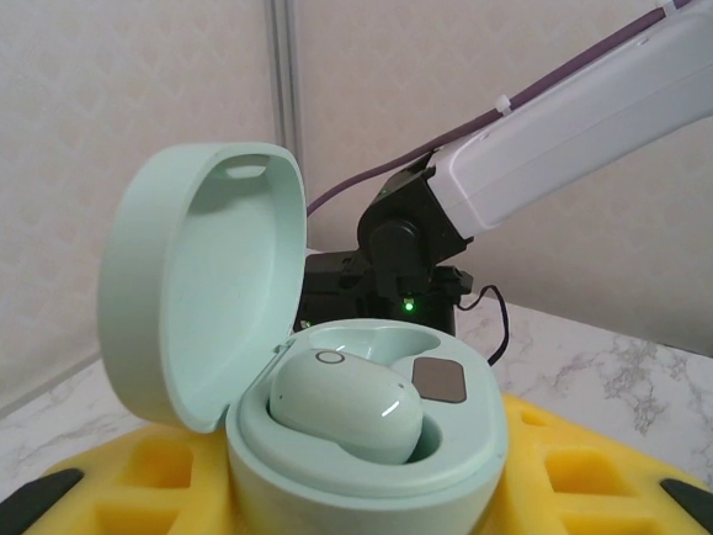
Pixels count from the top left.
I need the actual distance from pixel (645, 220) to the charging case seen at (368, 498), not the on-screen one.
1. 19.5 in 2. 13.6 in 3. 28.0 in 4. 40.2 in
3
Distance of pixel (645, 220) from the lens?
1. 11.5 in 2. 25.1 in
2
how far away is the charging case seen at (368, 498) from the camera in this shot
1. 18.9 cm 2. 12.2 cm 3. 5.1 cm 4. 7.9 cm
3
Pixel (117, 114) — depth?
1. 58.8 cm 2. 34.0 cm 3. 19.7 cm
1
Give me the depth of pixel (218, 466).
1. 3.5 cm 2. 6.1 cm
2
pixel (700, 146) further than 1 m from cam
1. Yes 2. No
2
